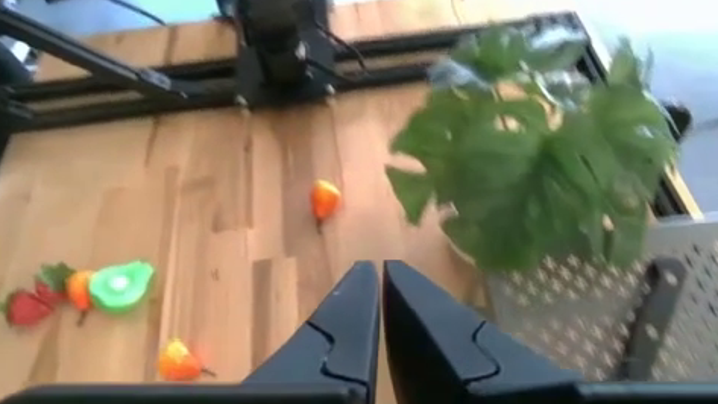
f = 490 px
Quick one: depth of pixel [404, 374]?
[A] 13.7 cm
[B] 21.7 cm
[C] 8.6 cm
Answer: [C] 8.6 cm
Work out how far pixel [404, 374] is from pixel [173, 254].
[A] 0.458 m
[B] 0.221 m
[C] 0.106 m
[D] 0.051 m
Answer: [A] 0.458 m
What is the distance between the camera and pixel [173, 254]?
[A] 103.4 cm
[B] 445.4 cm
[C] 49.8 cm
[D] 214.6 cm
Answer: [C] 49.8 cm
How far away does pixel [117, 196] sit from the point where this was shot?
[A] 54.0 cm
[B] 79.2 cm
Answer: [A] 54.0 cm
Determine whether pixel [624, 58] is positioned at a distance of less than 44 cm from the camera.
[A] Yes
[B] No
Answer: [A] Yes
